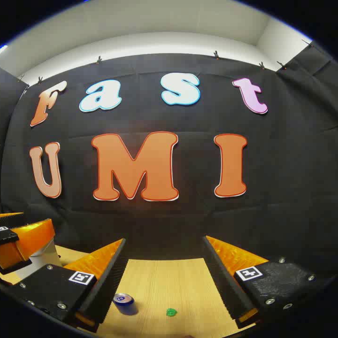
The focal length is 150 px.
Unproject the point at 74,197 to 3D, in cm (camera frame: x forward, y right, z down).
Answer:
(57.2, -42.6, 14.7)

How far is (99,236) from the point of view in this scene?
58.1 centimetres

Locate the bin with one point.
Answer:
[45, 254]

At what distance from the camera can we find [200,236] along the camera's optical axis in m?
0.597

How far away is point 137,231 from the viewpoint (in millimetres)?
587

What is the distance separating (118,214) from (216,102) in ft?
2.385

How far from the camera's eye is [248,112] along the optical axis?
2.056 ft

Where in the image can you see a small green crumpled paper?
[171, 311]

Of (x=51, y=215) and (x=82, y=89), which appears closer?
(x=51, y=215)

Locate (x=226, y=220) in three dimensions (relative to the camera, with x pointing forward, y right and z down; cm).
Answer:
(59.9, 25.8, 25.6)

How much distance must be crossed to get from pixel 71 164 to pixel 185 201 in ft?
1.760

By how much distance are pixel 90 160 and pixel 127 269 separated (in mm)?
591

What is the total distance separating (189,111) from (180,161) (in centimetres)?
25.8

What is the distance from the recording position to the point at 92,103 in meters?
0.615

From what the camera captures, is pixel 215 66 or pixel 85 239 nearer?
pixel 85 239

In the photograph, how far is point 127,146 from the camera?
584 mm

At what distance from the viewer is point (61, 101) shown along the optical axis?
1.974 ft

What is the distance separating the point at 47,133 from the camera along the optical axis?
0.579 m

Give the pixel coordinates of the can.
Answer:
(124, 302)
